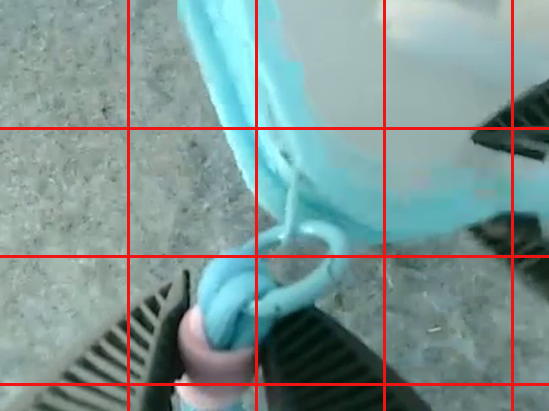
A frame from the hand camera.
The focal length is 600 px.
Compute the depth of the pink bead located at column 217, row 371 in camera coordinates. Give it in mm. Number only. 109
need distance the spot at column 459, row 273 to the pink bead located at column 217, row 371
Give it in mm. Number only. 137
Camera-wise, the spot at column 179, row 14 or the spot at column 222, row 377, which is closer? spot at column 222, row 377
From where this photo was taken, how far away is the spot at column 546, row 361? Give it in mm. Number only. 210
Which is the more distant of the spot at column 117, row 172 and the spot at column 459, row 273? spot at column 117, row 172
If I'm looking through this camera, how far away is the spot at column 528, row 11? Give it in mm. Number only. 233
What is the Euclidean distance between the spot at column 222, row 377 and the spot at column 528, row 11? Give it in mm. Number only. 195
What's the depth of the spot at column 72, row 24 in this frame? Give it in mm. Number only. 282
